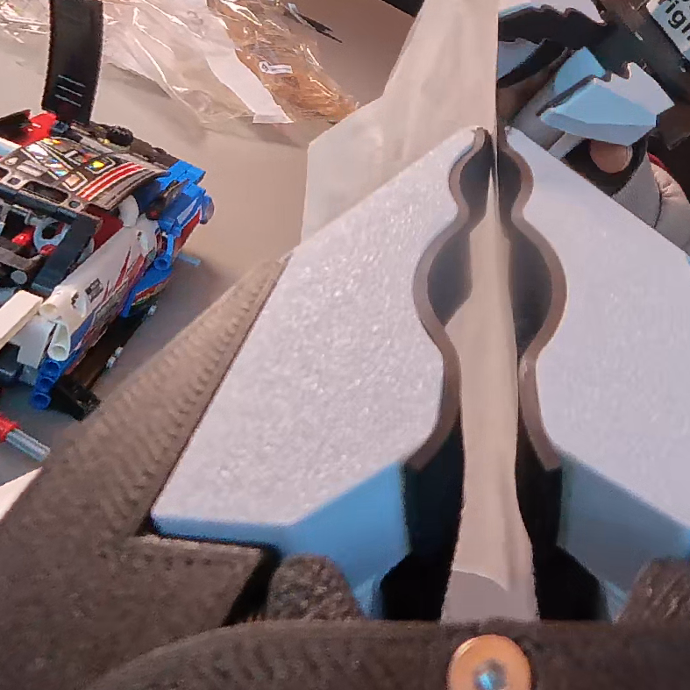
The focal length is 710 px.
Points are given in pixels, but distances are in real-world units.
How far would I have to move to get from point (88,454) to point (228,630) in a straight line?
Approx. 1.1 inches
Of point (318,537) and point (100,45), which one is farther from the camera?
Point (100,45)
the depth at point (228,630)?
Approx. 2.5 inches
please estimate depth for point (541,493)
Approx. 3.0 inches
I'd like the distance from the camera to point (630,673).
Approx. 2.1 inches
